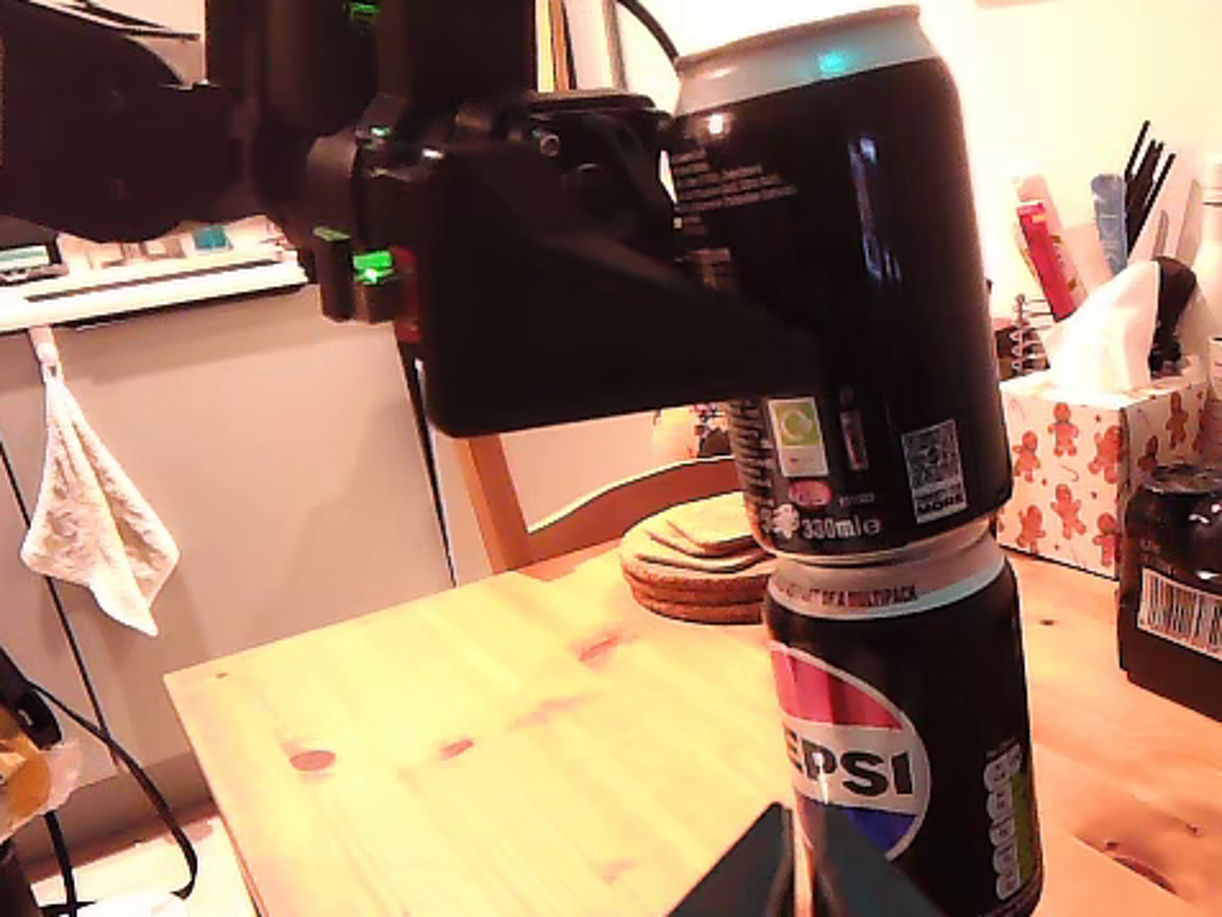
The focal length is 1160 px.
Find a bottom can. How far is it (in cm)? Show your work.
Location: (900, 677)
Edges: (793, 773), (1030, 744)
Size in the image = √((1030 - 793)² + (773 - 744)²) = 239 px
Actual size ≈ 6.1 cm
Depth = focal length × actual size / size in the image = 1160 × 6.1 / 239 = 29.6 cm
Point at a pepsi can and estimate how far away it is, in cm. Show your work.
Location: (821, 172)
Edges: (798, 28), (878, 555)
Size in the image = √((878 - 798)² + (555 - 28)²) = 533 px
Actual size ≈ 10.7 cm
Depth = focal length × actual size / size in the image = 1160 × 10.7 / 533 = 23.3 cm
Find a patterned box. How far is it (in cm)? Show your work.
Location: (1082, 446)
Edges: (1097, 572), (1104, 395)
Size in the image = √((1104 - 1097)² + (572 - 395)²) = 177 px
Actual size ≈ 12.4 cm
Depth = focal length × actual size / size in the image = 1160 × 12.4 / 177 = 81.3 cm
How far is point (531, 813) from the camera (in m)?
0.61
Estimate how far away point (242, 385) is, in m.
1.85
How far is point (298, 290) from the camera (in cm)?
186.1
